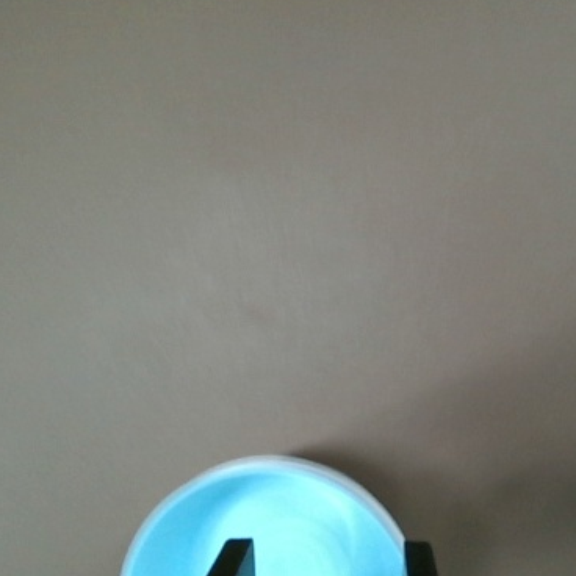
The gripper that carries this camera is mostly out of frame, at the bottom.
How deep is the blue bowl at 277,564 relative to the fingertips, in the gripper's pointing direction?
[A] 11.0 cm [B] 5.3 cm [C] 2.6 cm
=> A
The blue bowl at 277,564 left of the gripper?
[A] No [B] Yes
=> B
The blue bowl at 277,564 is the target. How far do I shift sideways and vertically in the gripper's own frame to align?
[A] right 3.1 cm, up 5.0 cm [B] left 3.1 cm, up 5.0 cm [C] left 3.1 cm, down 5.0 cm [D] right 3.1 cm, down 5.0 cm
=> C
